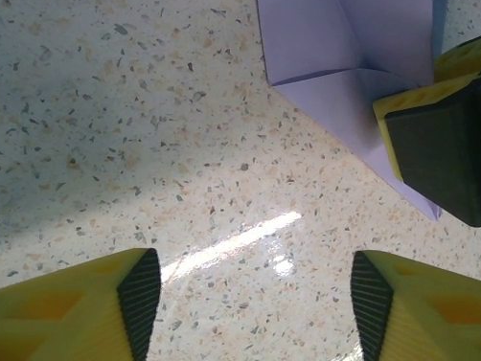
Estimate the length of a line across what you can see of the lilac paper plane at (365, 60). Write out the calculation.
True span ≈ 7.9 cm
Edges: (265, 60), (432, 60)
Span in the image = 432 − 265 = 167 px
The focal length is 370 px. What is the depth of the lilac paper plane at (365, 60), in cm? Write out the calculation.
Depth = focal length × true span ÷ span in the image = 370 × 7.9 ÷ 167 = 17.5 cm
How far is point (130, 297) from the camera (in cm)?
7.9
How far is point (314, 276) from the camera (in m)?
0.182
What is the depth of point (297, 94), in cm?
17.3
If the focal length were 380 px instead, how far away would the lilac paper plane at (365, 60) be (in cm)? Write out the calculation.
Depth = focal length × true span ÷ span in the image = 380 × 7.9 ÷ 167 = 18.0 cm
